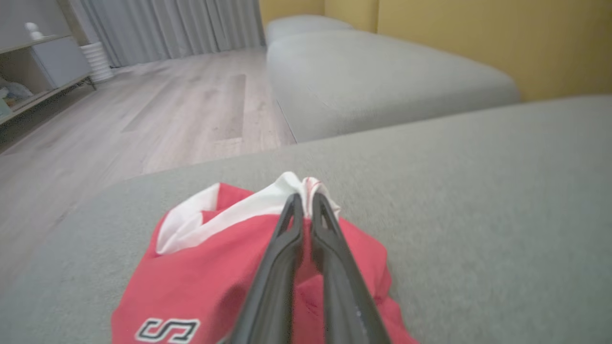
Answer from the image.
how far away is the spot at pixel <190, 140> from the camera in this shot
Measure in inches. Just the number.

47

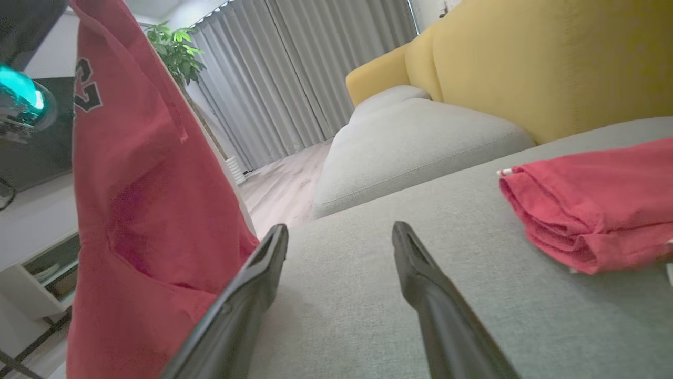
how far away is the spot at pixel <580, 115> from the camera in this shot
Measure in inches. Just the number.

19

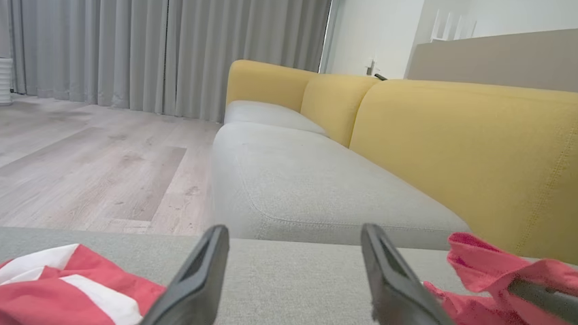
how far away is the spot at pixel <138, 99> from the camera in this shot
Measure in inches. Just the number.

136

